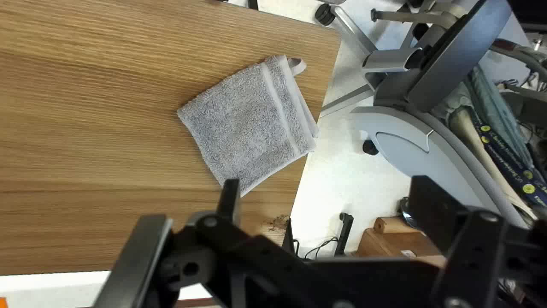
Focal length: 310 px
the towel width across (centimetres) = 17.3
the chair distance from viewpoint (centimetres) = 67.5
